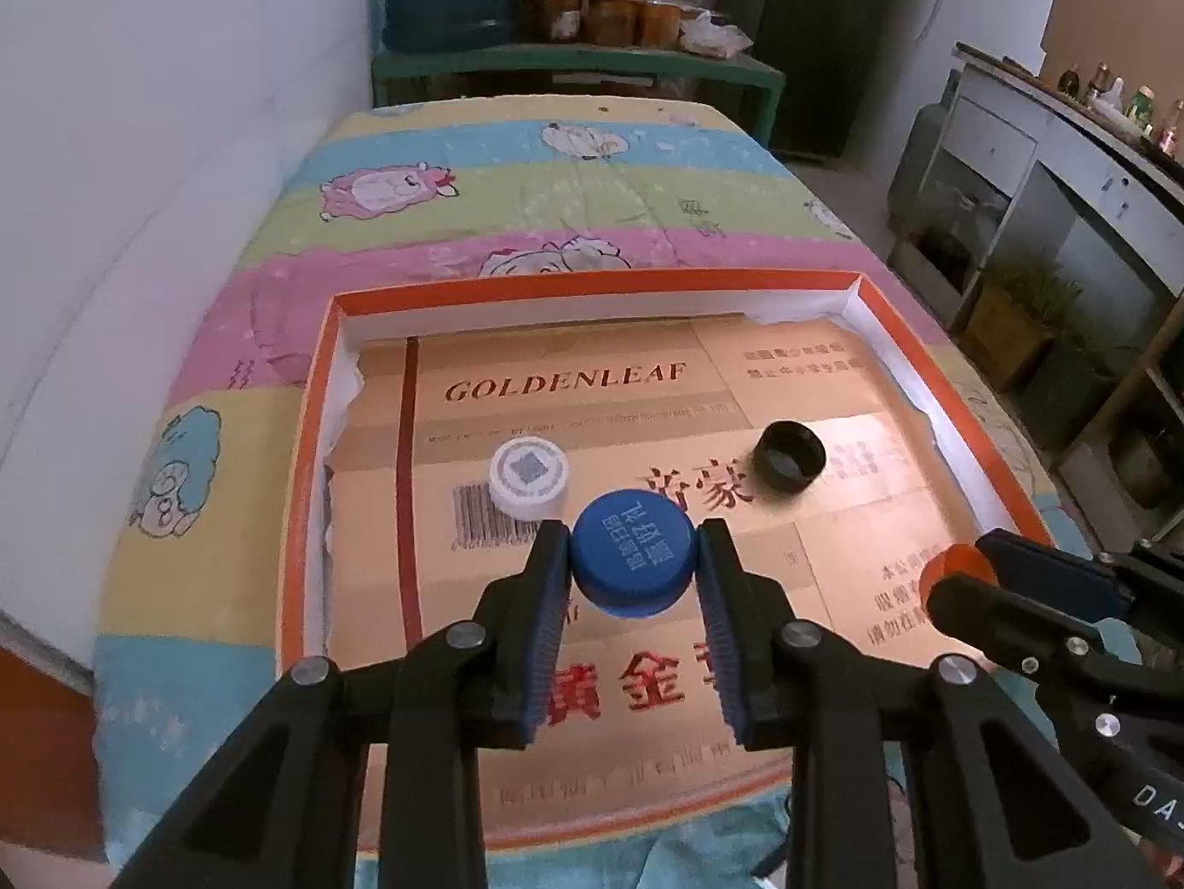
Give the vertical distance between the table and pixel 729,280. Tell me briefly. Measured up from the table, pixel 729,280 is at 26 mm.
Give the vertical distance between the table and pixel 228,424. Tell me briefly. Relative to the table, the height of pixel 228,424 is 0 mm.
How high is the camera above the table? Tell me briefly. The camera is 177 mm above the table.
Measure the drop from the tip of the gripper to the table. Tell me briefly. The fingertips are 59 mm off the table.
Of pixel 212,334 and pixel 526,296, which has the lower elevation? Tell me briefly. Of pixel 212,334 and pixel 526,296, pixel 212,334 is lower.
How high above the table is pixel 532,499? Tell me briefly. Relative to the table, the height of pixel 532,499 is 19 mm.
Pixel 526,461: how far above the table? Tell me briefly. Relative to the table, the height of pixel 526,461 is 21 mm.
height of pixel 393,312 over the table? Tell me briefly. Measured up from the table, pixel 393,312 is at 19 mm.
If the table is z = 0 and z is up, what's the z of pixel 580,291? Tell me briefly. Pixel 580,291 is 22 mm above the table.
